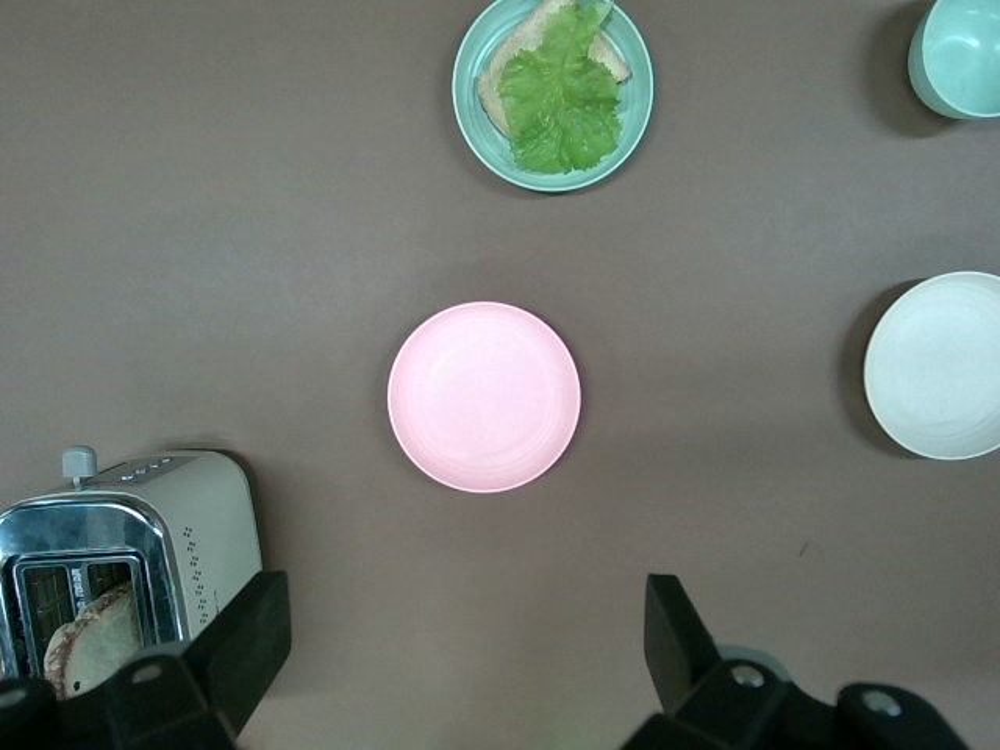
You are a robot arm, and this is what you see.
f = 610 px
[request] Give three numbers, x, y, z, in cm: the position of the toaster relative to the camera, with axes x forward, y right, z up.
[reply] (49.4, -28.2, -11.7)
